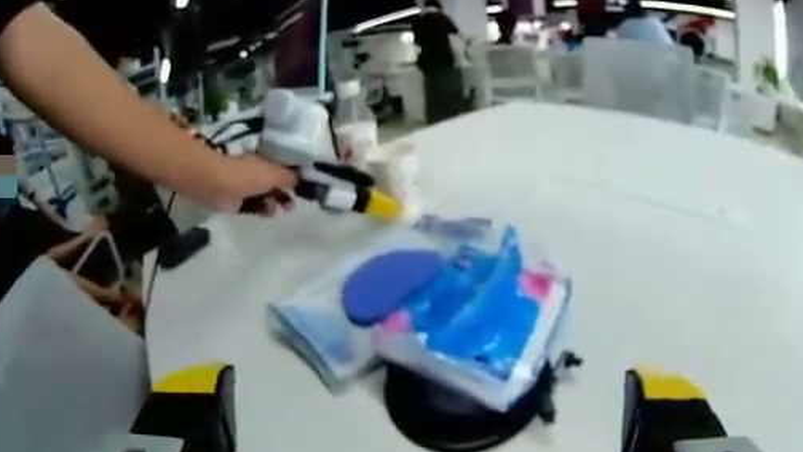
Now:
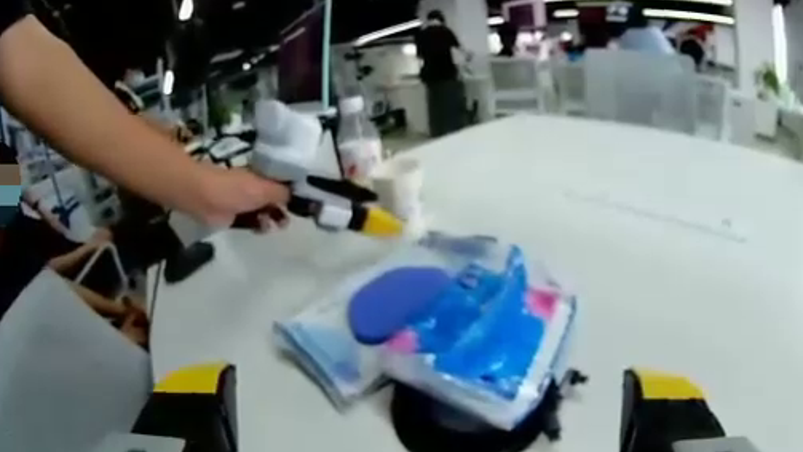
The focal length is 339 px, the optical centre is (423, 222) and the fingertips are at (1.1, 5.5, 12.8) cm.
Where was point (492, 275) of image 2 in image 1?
[487, 256]
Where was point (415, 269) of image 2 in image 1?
[409, 251]
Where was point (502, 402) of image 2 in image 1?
[496, 383]
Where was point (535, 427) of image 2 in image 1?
[530, 409]
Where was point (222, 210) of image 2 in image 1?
[231, 195]
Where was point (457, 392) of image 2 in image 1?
[451, 373]
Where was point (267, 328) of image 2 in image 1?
[261, 311]
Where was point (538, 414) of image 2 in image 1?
[532, 396]
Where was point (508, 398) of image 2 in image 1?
[502, 379]
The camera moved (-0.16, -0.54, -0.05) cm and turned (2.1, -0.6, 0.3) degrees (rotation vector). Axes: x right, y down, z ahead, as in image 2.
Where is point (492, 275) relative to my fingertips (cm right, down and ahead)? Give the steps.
Same point in image 1: (487, 256)
Lens distortion: small
With the camera's turn undone = (487, 256) rotated by (-2.1, 0.6, -0.3) degrees = (491, 268)
Disparity in y = 268 - 275 = -7 px, too small to triangulate
Depth ≈ 28.2 cm
Right of the camera ≈ 5.9 cm
Down from the camera ≈ 4.5 cm
Offset = (right, down, depth) - fingertips = (5.9, 4.5, 28.2) - (1.1, 5.5, 12.8) = (4.8, -1.0, 15.4) cm
Would the fingertips close on that exact spot? no
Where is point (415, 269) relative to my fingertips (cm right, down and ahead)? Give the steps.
Same point in image 1: (409, 251)
Lens distortion: small
With the camera's turn undone = (409, 251) rotated by (-2.1, 0.6, -0.3) degrees = (413, 264)
Disparity in y = 264 - 269 = -5 px, too small to triangulate
Depth ≈ 34.7 cm
Right of the camera = (x - centre x) × depth / focal length = (415 - 423) × 34.7 / 339 = -0.8 cm
Down from the camera = (y - centre y) × depth / focal length = (269 - 222) × 34.7 / 339 = 4.8 cm
Offset = (right, down, depth) - fingertips = (-0.8, 4.8, 34.7) - (1.1, 5.5, 12.8) = (-1.9, -0.7, 21.9) cm
Would the fingertips close on that exact spot? no
